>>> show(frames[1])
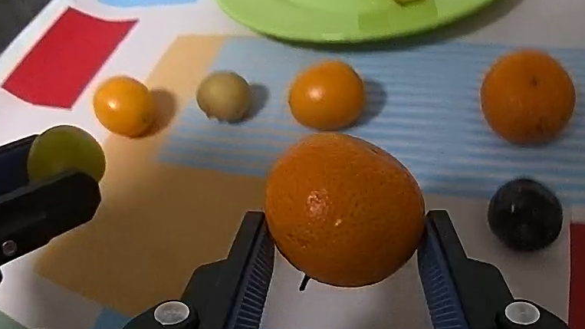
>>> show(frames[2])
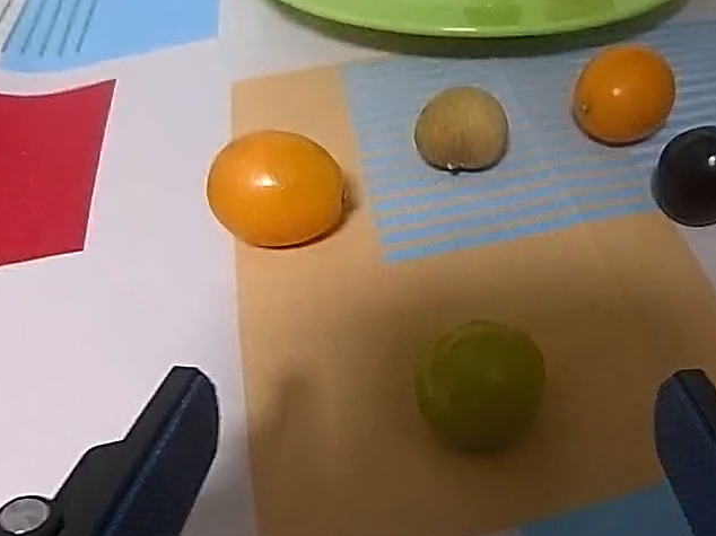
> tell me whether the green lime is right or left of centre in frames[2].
right
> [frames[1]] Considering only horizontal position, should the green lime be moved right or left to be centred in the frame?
right
